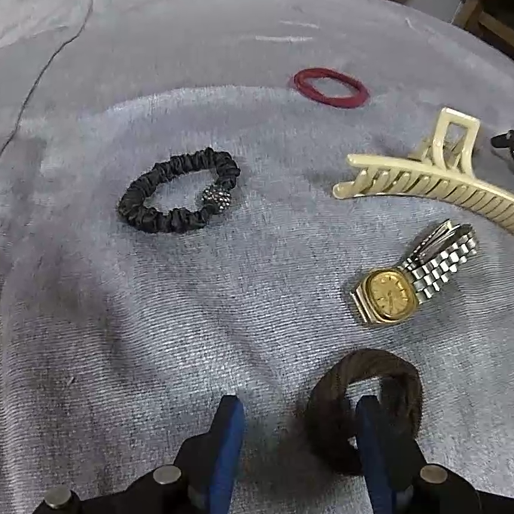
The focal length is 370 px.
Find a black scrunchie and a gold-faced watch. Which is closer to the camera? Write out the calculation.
Black scrunchie: pixel (331, 431), depth ≈ 12.3 cm
Gold-faced watch: pixel (387, 294), depth ≈ 14.9 cm
Depths: 12.3 < 14.9
Closer to the camera: black scrunchie
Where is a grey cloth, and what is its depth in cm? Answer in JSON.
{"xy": [12, 343], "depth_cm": 11.4}
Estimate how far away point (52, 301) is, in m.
0.13
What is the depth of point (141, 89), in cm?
20.3
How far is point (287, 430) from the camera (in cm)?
12.4
